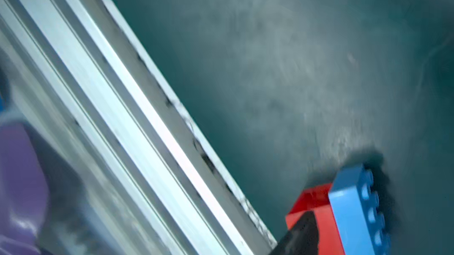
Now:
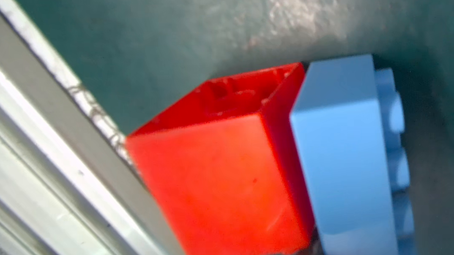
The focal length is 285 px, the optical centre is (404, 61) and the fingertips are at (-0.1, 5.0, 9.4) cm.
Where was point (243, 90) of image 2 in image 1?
[319, 195]
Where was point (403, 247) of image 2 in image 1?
[381, 249]
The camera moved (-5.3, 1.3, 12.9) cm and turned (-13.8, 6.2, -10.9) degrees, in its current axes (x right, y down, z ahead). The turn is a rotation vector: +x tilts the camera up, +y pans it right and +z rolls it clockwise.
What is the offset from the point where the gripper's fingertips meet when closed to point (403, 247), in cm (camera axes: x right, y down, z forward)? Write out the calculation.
Match in image 1: (381, 249)
Lens distortion: small, but non-square pixels can throw off triangulation
Depth by eye ≈ 7.8 cm
Right of the camera ≈ 0.0 cm
Down from the camera ≈ 4.8 cm
Offset = (right, down, depth) − fingertips = (0.0, 4.8, 7.8) − (-0.1, 5.0, 9.4) = (0.1, -0.2, -1.6) cm
If I closed now, would that point be between the fingertips? maybe
